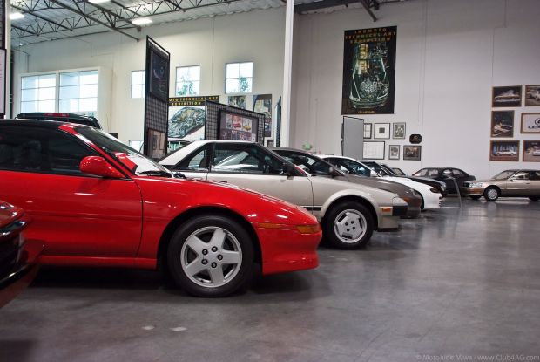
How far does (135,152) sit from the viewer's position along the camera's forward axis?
3826 mm

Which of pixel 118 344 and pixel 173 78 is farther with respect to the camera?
pixel 173 78

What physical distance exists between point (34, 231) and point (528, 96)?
771 inches

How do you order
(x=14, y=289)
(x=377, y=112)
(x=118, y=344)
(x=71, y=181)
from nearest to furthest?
(x=14, y=289) < (x=118, y=344) < (x=71, y=181) < (x=377, y=112)

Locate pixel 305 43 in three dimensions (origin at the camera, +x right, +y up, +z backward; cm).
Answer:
(180, 704, -2164)

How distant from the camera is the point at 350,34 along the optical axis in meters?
20.5

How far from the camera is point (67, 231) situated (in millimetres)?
3104

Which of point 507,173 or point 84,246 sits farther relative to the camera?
point 507,173

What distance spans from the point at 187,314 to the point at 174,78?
22.7m

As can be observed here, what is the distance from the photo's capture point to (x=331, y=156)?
829 centimetres

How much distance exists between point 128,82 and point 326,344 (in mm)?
25157

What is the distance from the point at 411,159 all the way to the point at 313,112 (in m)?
5.30

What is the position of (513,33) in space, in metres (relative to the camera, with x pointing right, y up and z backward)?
(10.23, 6.19, -17.78)

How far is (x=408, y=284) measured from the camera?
12.8 feet

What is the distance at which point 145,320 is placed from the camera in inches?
108

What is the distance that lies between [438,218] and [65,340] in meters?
8.89

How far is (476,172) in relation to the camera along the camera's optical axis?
18422mm

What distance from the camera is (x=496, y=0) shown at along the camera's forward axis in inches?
711

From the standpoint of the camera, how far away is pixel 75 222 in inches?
122

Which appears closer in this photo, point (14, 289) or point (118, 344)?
point (14, 289)

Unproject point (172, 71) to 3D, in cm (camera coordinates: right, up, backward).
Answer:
(-554, 621, -2412)

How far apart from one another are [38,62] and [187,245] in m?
30.2

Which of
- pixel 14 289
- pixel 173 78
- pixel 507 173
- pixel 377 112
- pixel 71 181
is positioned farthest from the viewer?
pixel 173 78
